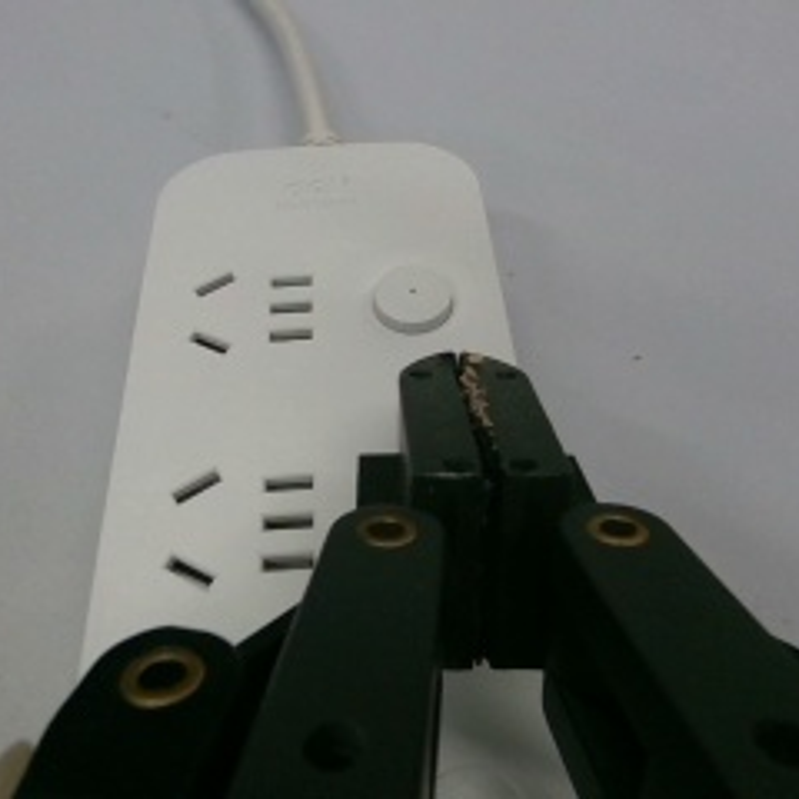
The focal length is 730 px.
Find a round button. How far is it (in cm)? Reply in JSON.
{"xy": [411, 301], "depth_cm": 12.7}
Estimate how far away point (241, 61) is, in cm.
23.5
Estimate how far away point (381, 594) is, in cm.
6.3
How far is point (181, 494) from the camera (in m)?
0.111
